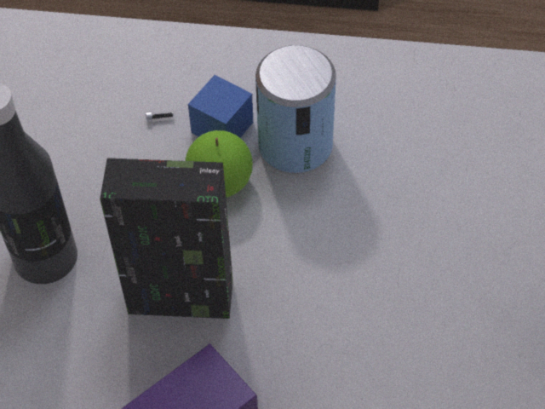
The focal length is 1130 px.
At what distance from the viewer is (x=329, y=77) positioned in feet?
3.39

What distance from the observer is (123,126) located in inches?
45.13

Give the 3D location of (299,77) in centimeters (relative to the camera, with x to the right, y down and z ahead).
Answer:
(2.4, -11.5, 103.5)

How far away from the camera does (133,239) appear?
0.92 m

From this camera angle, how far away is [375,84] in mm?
1173

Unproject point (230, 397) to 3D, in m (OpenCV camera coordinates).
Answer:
(-0.034, 0.157, 0.925)

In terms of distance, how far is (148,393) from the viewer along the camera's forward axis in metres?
0.93

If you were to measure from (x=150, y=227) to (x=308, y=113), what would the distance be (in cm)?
21.0

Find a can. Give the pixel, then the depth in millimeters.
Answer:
(295, 108), 1023 millimeters

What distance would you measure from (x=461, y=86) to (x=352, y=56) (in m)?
0.12

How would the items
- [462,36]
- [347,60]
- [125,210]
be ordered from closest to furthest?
[125,210], [347,60], [462,36]

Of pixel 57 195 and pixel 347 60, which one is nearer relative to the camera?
pixel 57 195

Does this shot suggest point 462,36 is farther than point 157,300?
Yes

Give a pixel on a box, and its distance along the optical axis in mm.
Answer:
(169, 236), 911 mm

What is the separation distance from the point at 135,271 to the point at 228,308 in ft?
0.31

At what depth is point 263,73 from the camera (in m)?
1.04

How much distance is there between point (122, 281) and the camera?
97.5 cm

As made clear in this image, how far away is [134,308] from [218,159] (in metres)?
0.16

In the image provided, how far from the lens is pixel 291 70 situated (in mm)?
1040
